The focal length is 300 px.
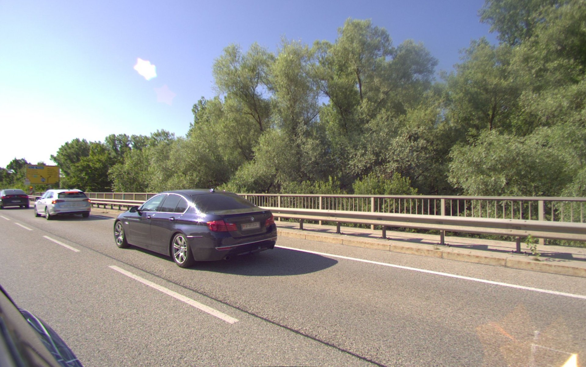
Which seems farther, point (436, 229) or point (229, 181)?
point (229, 181)

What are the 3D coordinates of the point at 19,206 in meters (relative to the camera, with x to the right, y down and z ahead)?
(-21.02, 1.84, 23.75)

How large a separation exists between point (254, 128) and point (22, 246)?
65.4 ft

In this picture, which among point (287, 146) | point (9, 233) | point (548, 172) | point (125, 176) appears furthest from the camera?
point (125, 176)

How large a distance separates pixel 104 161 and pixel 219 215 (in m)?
48.8

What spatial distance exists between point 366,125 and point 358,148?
4.17 meters

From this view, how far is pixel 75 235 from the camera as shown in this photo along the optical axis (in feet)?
33.5

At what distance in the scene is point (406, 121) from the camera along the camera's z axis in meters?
23.0

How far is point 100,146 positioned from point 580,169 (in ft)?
180

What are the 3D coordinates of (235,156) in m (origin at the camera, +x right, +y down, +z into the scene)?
(-4.95, -2.37, 28.28)

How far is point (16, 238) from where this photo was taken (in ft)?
31.8

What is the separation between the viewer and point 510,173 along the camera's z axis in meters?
12.8

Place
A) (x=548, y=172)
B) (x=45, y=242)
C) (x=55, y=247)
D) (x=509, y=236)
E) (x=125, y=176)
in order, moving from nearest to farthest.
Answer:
(x=509, y=236) → (x=55, y=247) → (x=45, y=242) → (x=548, y=172) → (x=125, y=176)

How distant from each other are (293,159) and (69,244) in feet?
48.4

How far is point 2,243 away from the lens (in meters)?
8.71

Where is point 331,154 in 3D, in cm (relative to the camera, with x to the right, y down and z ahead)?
(300, -187, 2112)

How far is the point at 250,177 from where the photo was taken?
21697 millimetres

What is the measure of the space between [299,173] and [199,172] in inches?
293

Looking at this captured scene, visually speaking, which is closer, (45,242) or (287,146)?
(45,242)

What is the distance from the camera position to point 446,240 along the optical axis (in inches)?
287

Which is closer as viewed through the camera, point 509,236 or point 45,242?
point 509,236

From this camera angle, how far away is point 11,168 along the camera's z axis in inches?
2826

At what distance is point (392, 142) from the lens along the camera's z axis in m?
18.1
